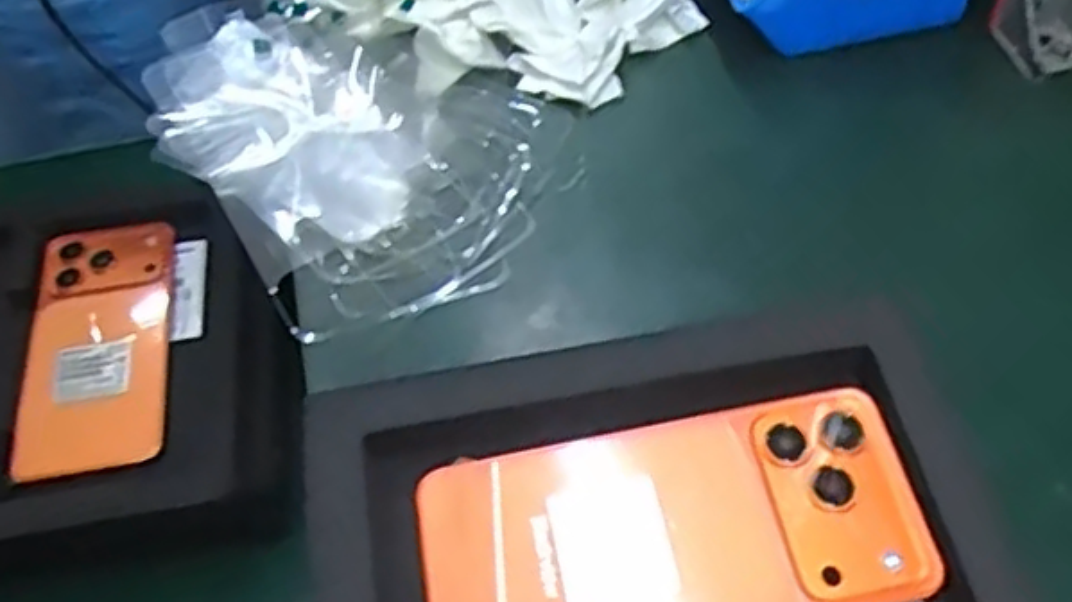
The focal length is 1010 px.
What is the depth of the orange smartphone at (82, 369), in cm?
58.1
